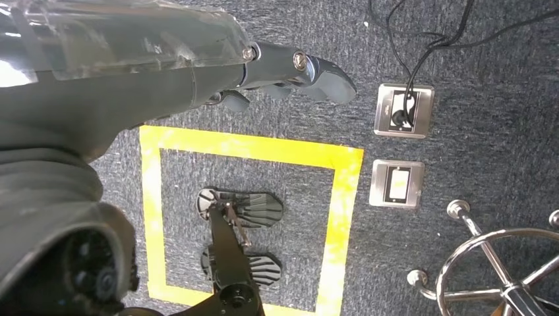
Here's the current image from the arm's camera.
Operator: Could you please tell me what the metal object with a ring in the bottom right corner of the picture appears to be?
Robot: The base of a stool or chair
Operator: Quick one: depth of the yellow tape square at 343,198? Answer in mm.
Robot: 726 mm
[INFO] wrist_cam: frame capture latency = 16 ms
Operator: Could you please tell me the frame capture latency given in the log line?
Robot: 16 ms
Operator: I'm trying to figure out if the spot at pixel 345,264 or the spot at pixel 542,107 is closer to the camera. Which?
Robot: the spot at pixel 542,107
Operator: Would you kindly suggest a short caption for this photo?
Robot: Robot standing over a carpeted floor
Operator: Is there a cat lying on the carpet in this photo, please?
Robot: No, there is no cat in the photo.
